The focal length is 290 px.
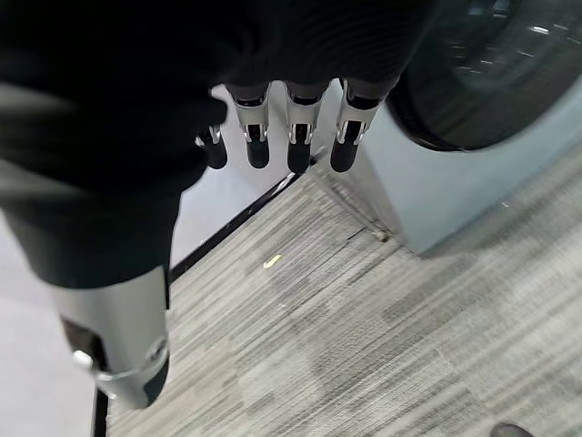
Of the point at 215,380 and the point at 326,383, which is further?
the point at 215,380

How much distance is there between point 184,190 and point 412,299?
2.219 feet

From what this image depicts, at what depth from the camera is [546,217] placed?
57.6 cm

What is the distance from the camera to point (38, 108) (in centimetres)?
4.6

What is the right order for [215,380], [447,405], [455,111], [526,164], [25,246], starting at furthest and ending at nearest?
[215,380], [526,164], [447,405], [455,111], [25,246]

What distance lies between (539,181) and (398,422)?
0.588 metres

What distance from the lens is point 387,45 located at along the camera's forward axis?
0.069 meters

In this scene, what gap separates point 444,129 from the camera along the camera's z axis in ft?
1.427

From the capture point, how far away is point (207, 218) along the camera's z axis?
43.22 inches

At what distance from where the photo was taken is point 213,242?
1.165 m

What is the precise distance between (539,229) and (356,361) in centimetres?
46.4

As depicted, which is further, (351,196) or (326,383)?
(351,196)

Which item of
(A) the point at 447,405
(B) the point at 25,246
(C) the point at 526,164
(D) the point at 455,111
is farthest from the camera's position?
(C) the point at 526,164

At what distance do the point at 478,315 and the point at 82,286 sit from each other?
0.675 metres

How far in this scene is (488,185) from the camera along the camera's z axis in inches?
23.46

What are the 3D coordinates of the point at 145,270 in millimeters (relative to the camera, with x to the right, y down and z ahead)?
(-33, 10, 73)

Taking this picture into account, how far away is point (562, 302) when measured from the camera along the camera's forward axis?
1.626ft

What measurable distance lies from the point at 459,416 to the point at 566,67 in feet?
1.994

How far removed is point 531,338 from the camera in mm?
497

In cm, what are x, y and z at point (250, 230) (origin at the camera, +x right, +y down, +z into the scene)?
(-9.8, -0.7, 108.8)

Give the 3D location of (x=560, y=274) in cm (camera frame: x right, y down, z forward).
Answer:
(51.9, 7.6, 51.6)

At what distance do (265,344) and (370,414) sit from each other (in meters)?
0.323

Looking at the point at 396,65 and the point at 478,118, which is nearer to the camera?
the point at 396,65
